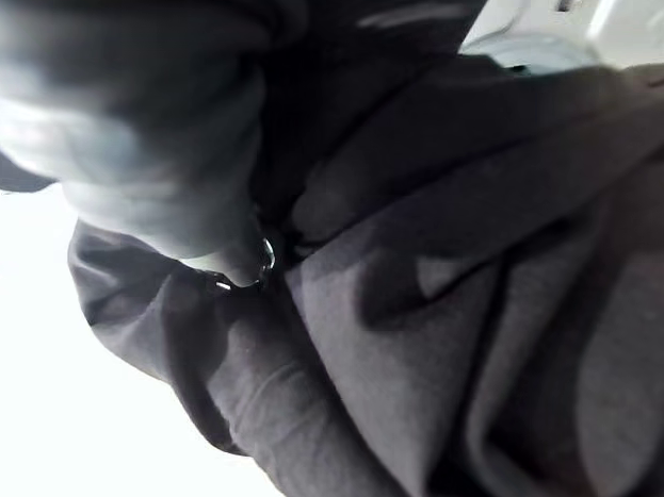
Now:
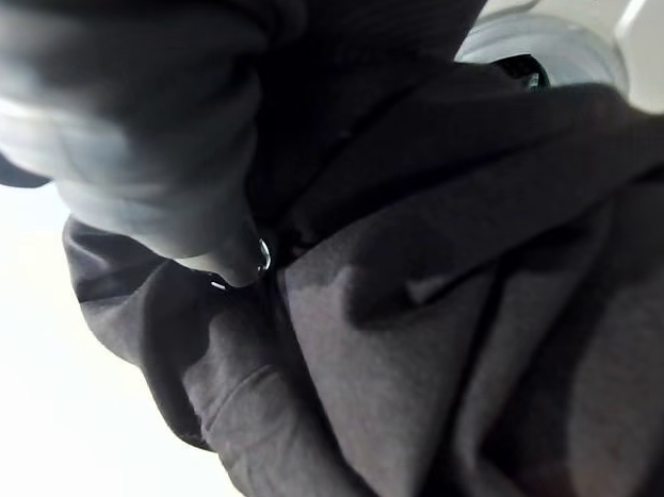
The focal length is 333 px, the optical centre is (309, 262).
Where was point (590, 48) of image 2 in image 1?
[567, 53]
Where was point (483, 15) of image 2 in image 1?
[468, 42]
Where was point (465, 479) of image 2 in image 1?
on the gripper
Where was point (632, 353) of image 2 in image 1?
on the gripper
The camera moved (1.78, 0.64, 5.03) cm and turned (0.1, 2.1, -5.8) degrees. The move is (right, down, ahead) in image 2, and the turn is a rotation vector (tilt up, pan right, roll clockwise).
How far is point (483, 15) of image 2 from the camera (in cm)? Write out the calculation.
Same point in image 1: (468, 42)
Lens distortion: small
With the camera's turn undone = (468, 42) rotated by (-0.1, -2.1, 5.8) degrees = (474, 63)
Disparity in y = 63 − 15 = 48 px
Pixels from centre = 63 − 262 = -199 px
Depth = (focal length × move down − pixels from centre × move ahead) ÷ disparity = (333 × 0.64 − (-199) × 5.03) ÷ 48 = (213.12 − (-1000.97)) ÷ 48 = 1214.09 ÷ 48 = 25.3 cm
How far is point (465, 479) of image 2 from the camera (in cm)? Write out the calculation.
Same point in image 1: it moves with the camera, so can't triangulate
Estimated depth ≈ 6.9 cm
